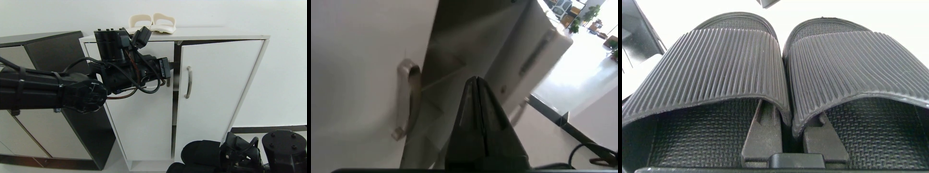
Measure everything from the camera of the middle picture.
Q1. Camera-to-spot at pixel (x=590, y=112) range?
A: 345 centimetres
B: 113 centimetres
C: 64 centimetres
D: 197 centimetres
A1. B: 113 centimetres

Q2. Distance between the spot at pixel (x=581, y=124) and the spot at pixel (x=575, y=130) please
A: 3 centimetres
B: 7 centimetres
A2. B: 7 centimetres

Q3. Taking depth into account, what's the distance between the spot at pixel (x=603, y=110) and the spot at pixel (x=590, y=112)?
A: 29 centimetres
B: 4 centimetres
C: 8 centimetres
D: 15 centimetres
A3. C: 8 centimetres

Q4. I want to know how far the spot at pixel (x=575, y=130) is from the camera.
A: 52 centimetres
B: 184 centimetres
C: 79 centimetres
D: 121 centimetres
A4. D: 121 centimetres

